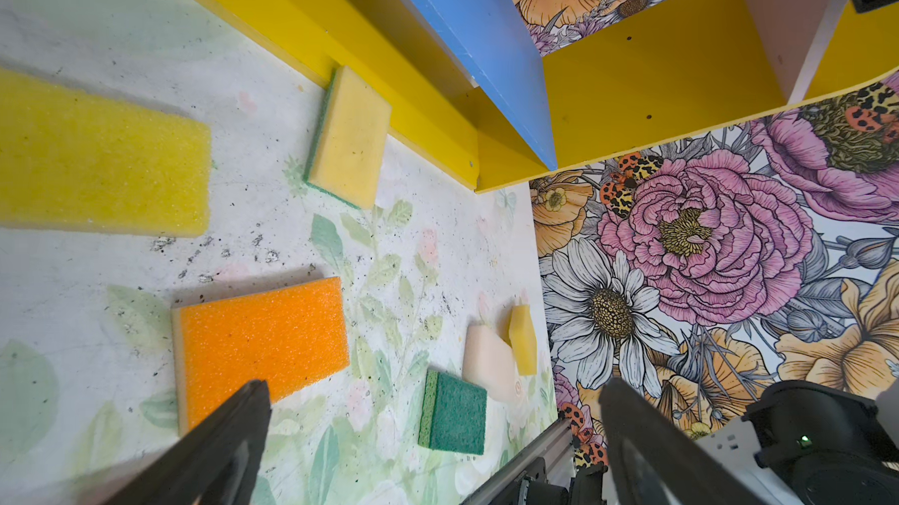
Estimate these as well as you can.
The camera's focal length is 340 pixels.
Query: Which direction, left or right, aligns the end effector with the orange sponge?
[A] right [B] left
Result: B
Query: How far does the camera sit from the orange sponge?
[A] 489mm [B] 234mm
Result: B
